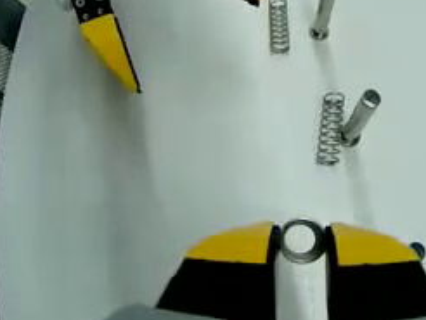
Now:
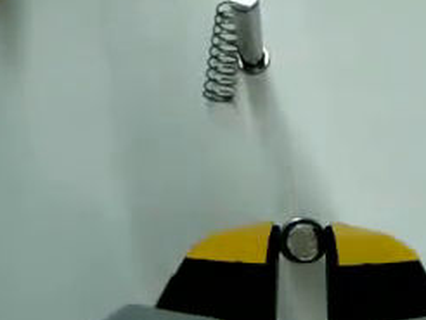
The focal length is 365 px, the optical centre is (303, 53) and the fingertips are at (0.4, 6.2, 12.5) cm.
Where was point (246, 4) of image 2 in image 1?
[373, 104]
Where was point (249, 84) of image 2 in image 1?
[345, 154]
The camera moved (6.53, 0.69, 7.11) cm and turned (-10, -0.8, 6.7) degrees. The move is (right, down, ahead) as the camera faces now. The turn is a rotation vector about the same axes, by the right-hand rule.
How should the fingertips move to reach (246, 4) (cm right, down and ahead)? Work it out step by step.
Match in image 1: (373, 104)
Lens distortion: small
Without the rotation = (373, 104) rotated by (10, 0.8, -6.7) degrees = (380, 31)
Shift in x = 380 - 246 = 134 px
Pixels from centre = 380 - 303 = 77 px
Depth = (focal length × move right - pixels from centre × move ahead) / shift = (365 × 6.53 - 77 × 7.11) / 134 = (2383.45 - 547.47) / 134 = 1835.98 / 134 = 13.7 cm
Right of the camera = (x - centre x) × depth / focal length = (246 - 303) × 13.7 / 365 = -2.1 cm
Down from the camera = (y - centre y) × depth / focal length = (4 - 53) × 13.7 / 365 = -1.8 cm
From the fingertips = (right, down, depth) - fingertips = (-2.1, -1.8, 13.7) - (0.4, 6.2, 12.5) = (-2.5, -8.0, 1.2) cm
Would the fingertips close on that exact spot? no
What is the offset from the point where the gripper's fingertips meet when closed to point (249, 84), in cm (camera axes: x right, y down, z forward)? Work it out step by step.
Match in image 1: (345, 154)
Lens distortion: small
Without the rotation = (345, 154) rotated by (10, 0.8, -6.7) degrees = (356, 83)
Shift in x = 356 - 249 = 107 px
Pixels from centre = 356 - 303 = 53 px
Depth = (focal length × move right - pixels from centre × move ahead) / shift = (365 × 6.53 - 53 × 7.11) / 107 = (2383.45 - 376.83) / 107 = 2006.62 / 107 = 18.8 cm
Right of the camera = (x - centre x) × depth / focal length = (249 - 303) × 18.8 / 365 = -2.8 cm
Down from the camera = (y - centre y) × depth / focal length = (84 - 53) × 18.8 / 365 = 1.6 cm
From the fingertips = (right, down, depth) - fingertips = (-2.8, 1.6, 18.8) - (0.4, 6.2, 12.5) = (-3.2, -4.6, 6.3) cm
Would the fingertips close on that exact spot? no
